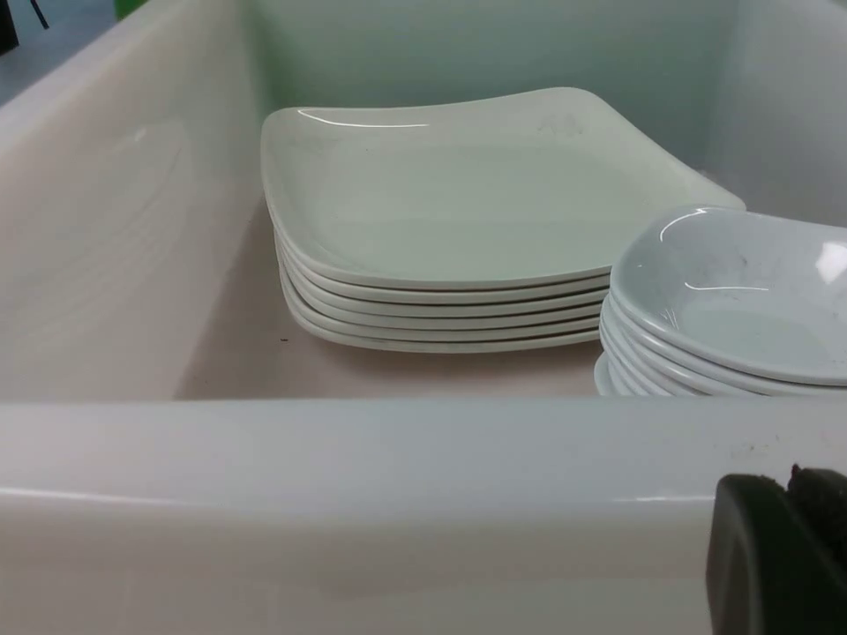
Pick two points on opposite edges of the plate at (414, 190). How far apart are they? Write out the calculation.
Real span ≈ 23.4 cm
Opposite edges: (269, 208), (700, 175)
Span in pixels = √((700 - 269)² + (208 - 175)²) = 432 px
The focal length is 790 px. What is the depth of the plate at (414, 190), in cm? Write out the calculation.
Depth = focal length · real span / span in pixels = 790 · 23.4 / 432 = 42.8 cm
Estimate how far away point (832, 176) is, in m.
0.420
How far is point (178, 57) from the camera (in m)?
0.386
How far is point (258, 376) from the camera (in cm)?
40.0
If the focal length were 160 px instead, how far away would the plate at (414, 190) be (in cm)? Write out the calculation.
Depth = focal length · real span / span in pixels = 160 · 23.4 / 432 = 8.7 cm
